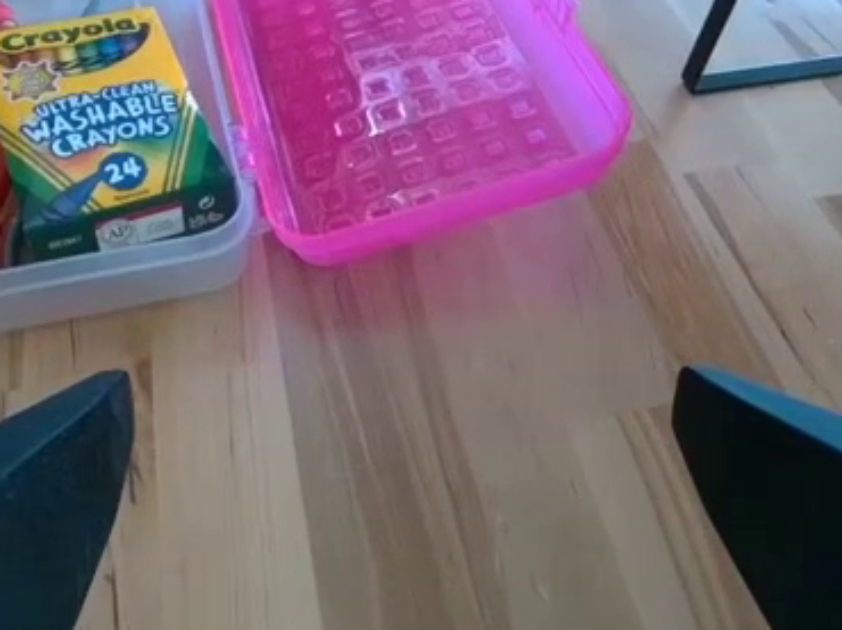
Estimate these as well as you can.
Suppose the yellow-green crayon box @ (114, 160) gets bumped rightward in the photo. Does that move it toward the centre? Answer: yes
If the yellow-green crayon box @ (114, 160) were slid sideways to the nearer side edge of the photo, which edge would it reach, right or left? Answer: left
